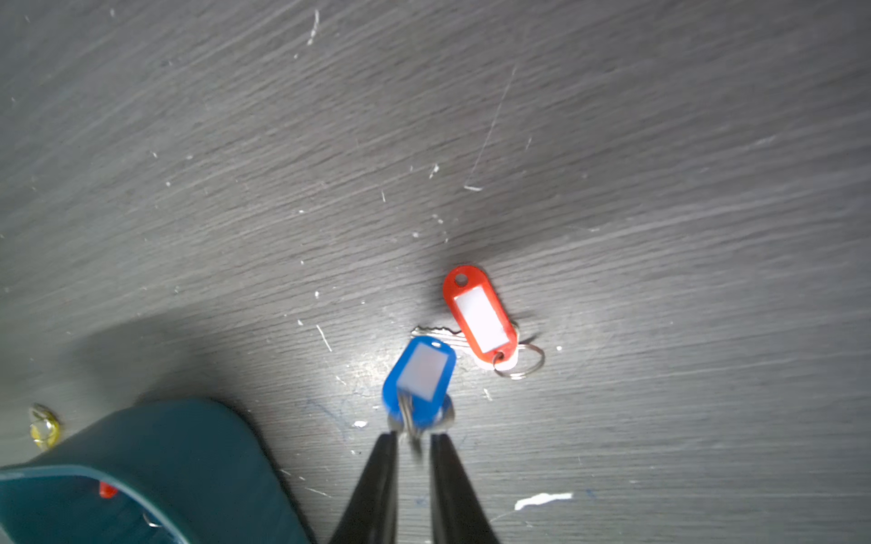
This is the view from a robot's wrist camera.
Is the red-tagged key near 467,289 still farther away than 3 centimeters along the line the tool tip is pointing? Yes or no?
Answer: Yes
Is the red-tagged key near 467,289 rightward of where the gripper currently is? Yes or no?
Answer: Yes
